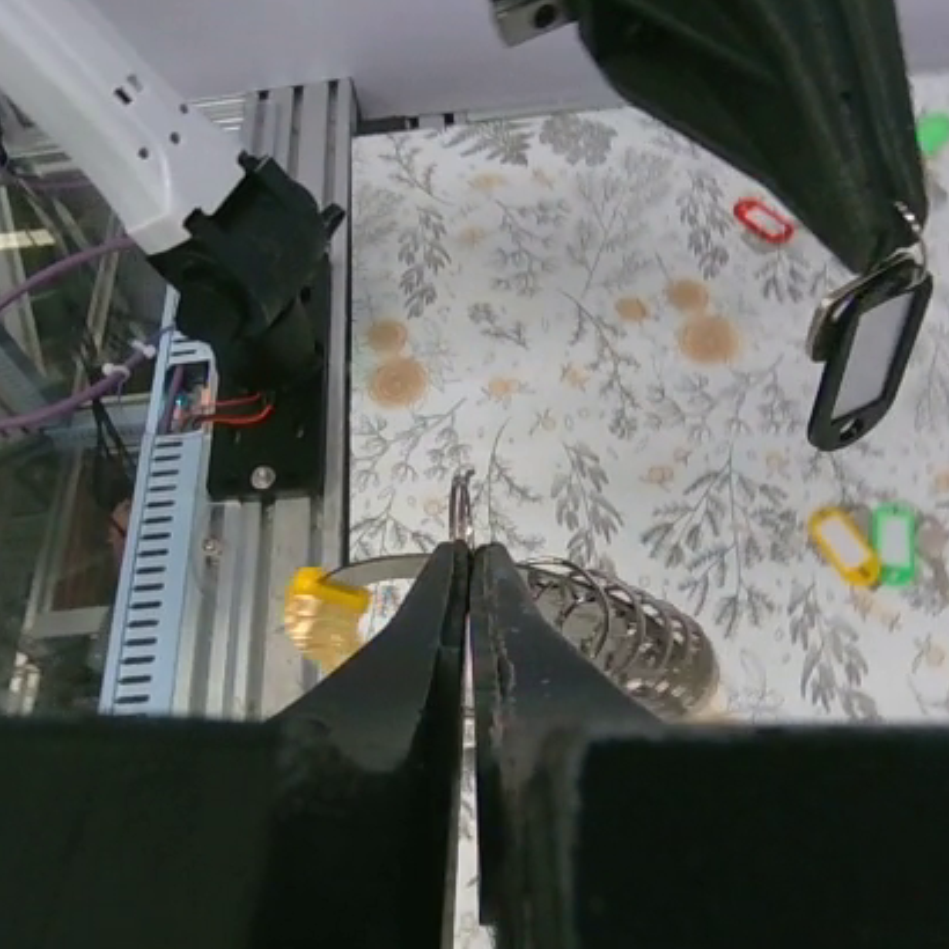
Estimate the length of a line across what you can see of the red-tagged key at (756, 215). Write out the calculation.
Physical size: about 4.6 cm
Endpoints: (737, 202), (788, 238)
Apparent size = sqrt((788 - 737)^2 + (238 - 202)^2) = 62 px
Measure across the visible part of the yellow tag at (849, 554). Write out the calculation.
Physical size: about 4.7 cm
Endpoints: (819, 512), (871, 584)
Apparent size = sqrt((871 - 819)^2 + (584 - 512)^2) = 89 px
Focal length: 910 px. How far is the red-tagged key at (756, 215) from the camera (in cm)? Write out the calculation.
Depth = focal length * physical size / apparent size = 910 * 4.6 / 62 = 67.5 cm
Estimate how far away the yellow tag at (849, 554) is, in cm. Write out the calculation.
Depth = focal length * physical size / apparent size = 910 * 4.7 / 89 = 48.1 cm
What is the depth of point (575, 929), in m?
0.030
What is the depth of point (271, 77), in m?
0.760
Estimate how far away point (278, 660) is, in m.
0.490
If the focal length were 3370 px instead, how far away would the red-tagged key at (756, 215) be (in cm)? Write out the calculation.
Depth = focal length * physical size / apparent size = 3370 * 4.6 / 62 = 250.0 cm
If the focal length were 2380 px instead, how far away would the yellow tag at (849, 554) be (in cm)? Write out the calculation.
Depth = focal length * physical size / apparent size = 2380 * 4.7 / 89 = 125.7 cm
